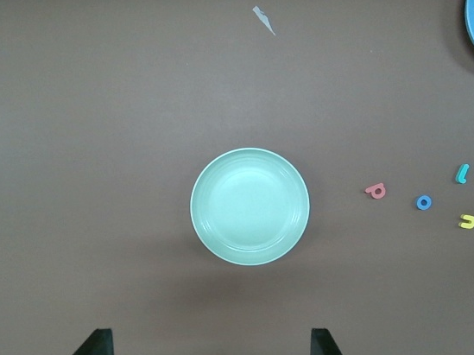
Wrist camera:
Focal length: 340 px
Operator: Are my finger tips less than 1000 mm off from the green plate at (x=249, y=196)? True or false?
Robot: true
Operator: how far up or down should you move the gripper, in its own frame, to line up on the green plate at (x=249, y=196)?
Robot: up by 48 mm
